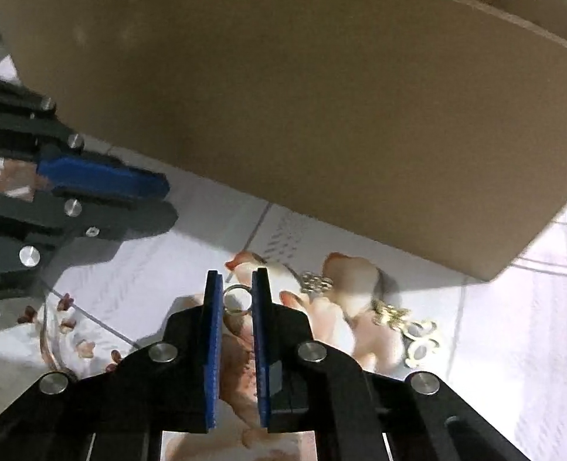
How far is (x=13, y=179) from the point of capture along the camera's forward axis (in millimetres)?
184

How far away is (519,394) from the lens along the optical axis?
0.121 meters

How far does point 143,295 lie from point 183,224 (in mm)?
41

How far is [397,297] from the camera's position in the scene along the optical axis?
15.3 centimetres

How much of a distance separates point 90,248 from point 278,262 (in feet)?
0.305

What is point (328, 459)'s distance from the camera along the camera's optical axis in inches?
2.20

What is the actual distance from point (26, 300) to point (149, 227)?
0.075m

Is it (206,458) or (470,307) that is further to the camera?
(470,307)

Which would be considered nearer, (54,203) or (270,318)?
(270,318)

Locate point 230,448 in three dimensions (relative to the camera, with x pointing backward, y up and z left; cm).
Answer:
(-11.7, -8.2, 1.7)

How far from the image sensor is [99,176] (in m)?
0.149

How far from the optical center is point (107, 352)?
133mm

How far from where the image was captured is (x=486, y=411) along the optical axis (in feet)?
0.396

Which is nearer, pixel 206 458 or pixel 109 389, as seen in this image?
pixel 109 389

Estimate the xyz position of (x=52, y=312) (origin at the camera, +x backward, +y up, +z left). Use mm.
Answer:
(-140, -41, 105)

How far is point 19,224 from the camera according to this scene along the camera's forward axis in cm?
10.8

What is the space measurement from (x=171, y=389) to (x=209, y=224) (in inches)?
4.22

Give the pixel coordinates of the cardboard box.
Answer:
(321, 91)
